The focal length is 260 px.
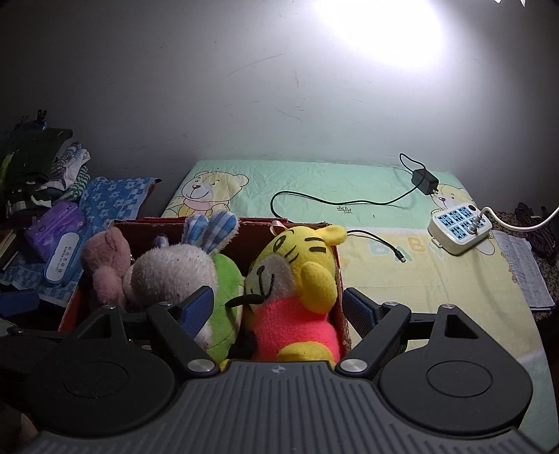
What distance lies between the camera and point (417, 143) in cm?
62.4

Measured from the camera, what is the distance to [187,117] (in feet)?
2.03

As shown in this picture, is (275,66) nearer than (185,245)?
No

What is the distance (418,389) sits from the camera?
44mm

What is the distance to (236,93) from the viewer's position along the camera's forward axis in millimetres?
574

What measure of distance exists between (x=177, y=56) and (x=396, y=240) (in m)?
0.65

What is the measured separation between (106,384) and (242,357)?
0.683 feet

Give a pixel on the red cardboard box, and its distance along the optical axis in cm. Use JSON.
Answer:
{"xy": [246, 237], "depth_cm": 31.7}

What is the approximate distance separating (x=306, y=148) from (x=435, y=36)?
47.1cm

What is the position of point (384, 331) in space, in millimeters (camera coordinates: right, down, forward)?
(33, 33, 72)

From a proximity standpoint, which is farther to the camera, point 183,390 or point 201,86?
point 201,86

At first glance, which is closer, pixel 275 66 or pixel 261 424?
pixel 261 424

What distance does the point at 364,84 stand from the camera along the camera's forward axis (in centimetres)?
53.8

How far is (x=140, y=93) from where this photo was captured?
564 millimetres

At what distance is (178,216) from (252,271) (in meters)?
0.30

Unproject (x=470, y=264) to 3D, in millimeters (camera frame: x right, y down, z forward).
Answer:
(382, 76, 414)

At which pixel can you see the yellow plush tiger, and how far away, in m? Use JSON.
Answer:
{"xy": [300, 279], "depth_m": 0.233}

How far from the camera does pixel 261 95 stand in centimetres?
57.7

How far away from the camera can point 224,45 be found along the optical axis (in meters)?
0.49
